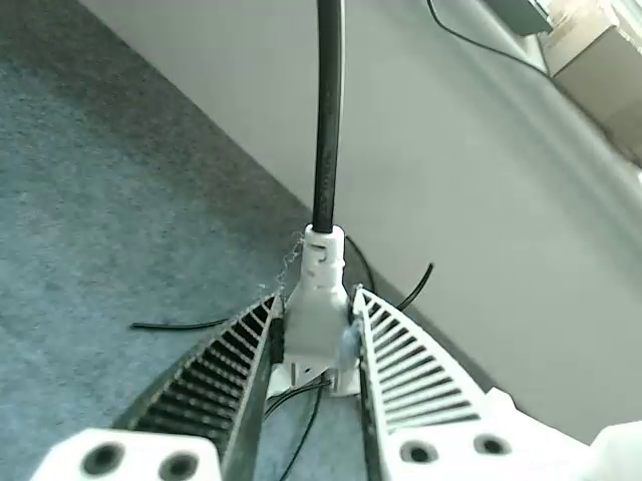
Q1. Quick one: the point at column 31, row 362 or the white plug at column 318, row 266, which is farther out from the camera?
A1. the point at column 31, row 362

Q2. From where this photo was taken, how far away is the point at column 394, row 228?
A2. about 50.3 cm

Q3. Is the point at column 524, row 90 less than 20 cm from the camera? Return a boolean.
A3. false

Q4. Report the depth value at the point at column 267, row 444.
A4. about 35.1 cm

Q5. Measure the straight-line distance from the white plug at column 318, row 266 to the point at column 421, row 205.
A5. about 38.2 cm

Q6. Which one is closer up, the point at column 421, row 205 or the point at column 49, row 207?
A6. the point at column 49, row 207

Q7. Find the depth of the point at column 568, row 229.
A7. about 43.7 cm

